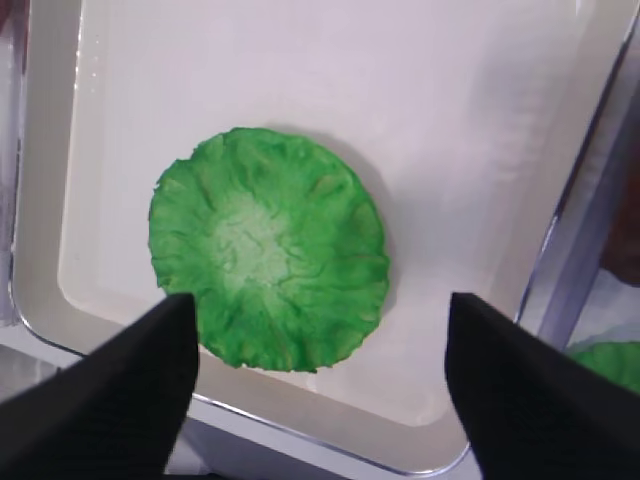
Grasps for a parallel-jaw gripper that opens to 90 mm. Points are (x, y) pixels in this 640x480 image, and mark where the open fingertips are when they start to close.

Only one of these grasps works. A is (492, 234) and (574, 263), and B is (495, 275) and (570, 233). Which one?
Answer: A

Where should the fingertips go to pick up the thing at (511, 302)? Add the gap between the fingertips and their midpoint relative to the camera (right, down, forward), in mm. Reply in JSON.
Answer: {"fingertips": [[492, 249], [565, 270]], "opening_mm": 32, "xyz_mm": [93, 16, 221]}

